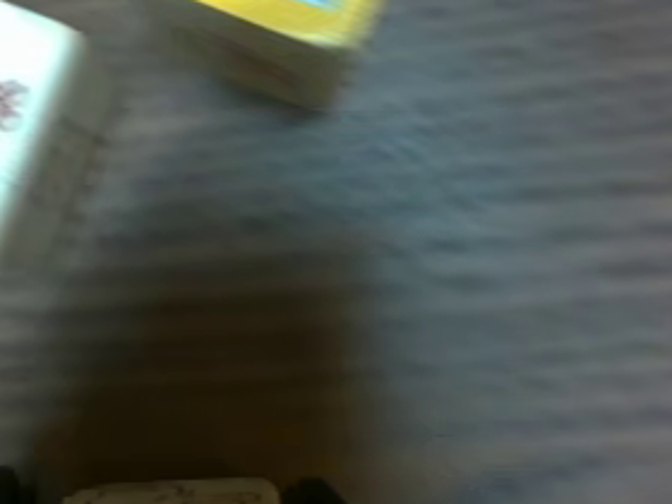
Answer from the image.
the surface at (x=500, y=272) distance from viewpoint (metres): 0.120
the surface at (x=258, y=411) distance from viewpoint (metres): 0.115
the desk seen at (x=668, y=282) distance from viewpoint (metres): 0.122
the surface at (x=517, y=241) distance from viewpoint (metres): 0.121
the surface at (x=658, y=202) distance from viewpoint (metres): 0.123
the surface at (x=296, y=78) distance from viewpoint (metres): 0.103
